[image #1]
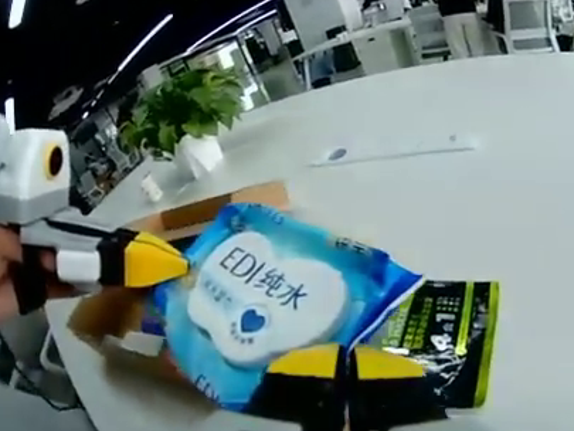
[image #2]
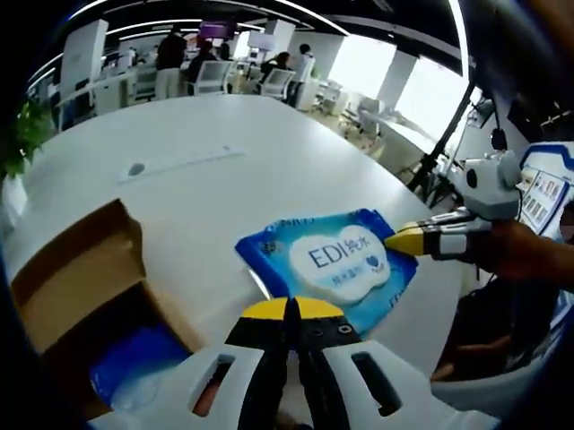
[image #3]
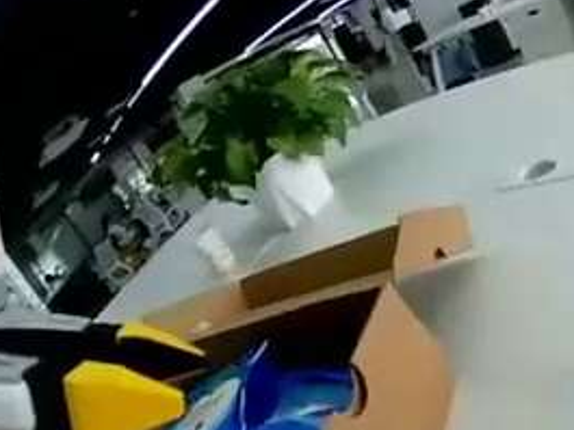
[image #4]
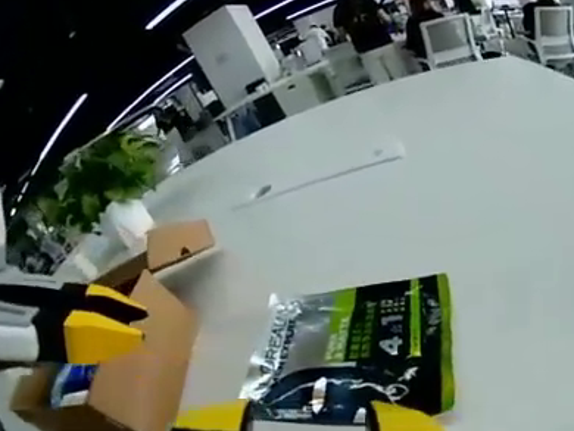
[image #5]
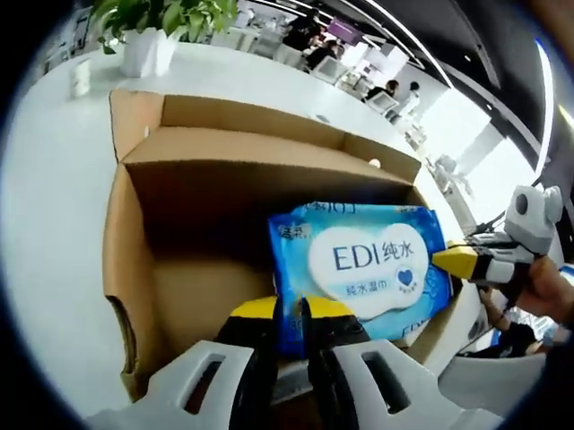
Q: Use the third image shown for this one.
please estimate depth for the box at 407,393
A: around 0.223 meters
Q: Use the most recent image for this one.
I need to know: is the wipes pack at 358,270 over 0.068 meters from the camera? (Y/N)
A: Y
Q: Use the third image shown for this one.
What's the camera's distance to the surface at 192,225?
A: around 1.798 meters
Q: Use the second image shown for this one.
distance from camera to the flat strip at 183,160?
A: around 0.337 meters
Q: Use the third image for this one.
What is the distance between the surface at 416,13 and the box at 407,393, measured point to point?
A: around 5.818 meters
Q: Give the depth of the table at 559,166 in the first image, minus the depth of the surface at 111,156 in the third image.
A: -6.191 meters
